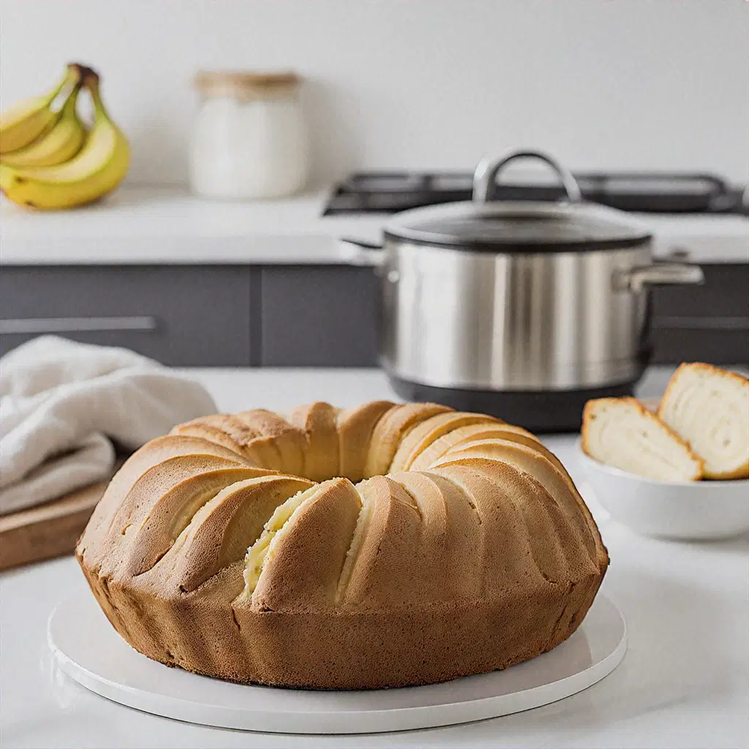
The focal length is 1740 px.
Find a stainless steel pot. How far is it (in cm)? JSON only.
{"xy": [519, 301], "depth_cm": 135.3}
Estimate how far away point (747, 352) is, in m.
2.00
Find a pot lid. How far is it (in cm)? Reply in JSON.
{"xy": [518, 220], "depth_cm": 142.9}
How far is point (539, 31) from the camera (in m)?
2.30
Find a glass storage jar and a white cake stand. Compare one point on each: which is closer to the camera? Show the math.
Glass storage jar: pixel (249, 135), depth ≈ 219.1 cm
White cake stand: pixel (326, 708), depth ≈ 91.2 cm
Comparison: 91.2 < 219.1
Answer: white cake stand
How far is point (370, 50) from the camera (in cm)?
232.2
